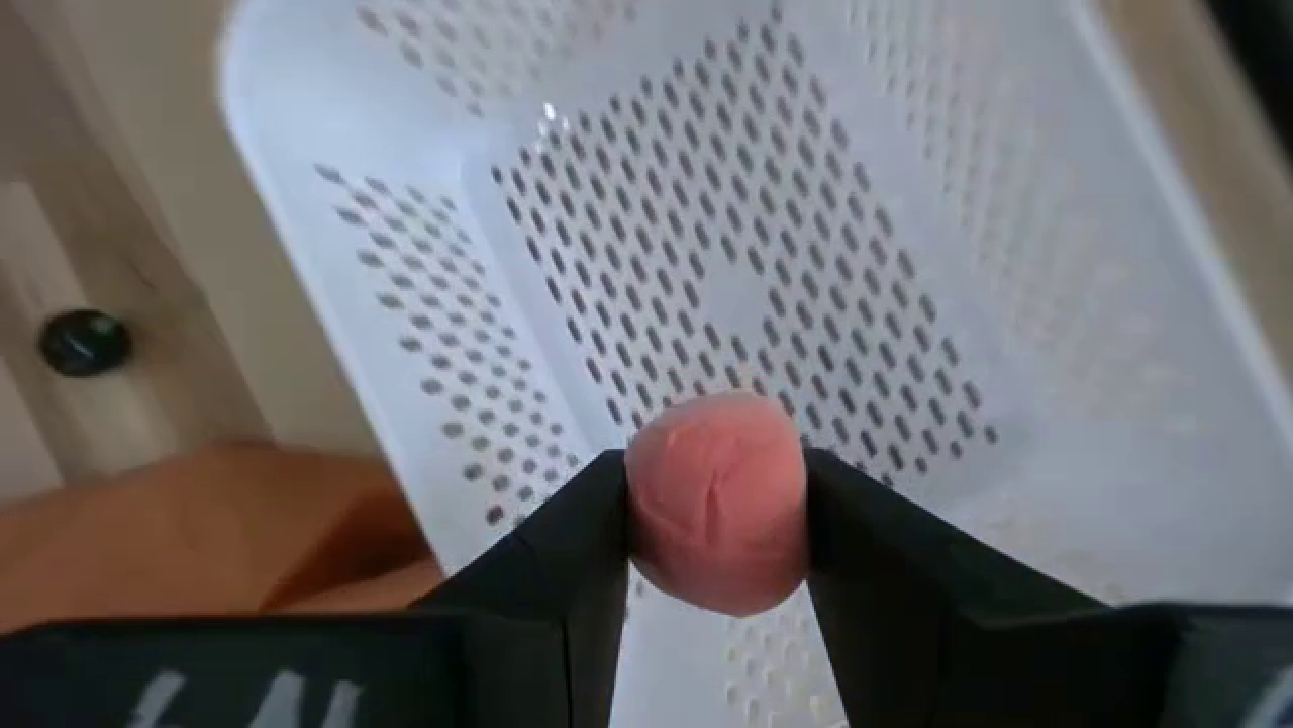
Prompt: Estimate how far the white tub at [970, 223] lies from the small pink fruit at [720, 498] in the physical scene. A rough figure will do. Tell me briefly.
Response: About 14 cm, straight-line.

Prompt: Can the hand, opened 3.5 cm, get around the small pink fruit? True or false?
Response: true

Prompt: Can you tell how far the small pink fruit is from the camera? A rough figure will do. Tell me briefly.
Response: Depth: 9 cm.

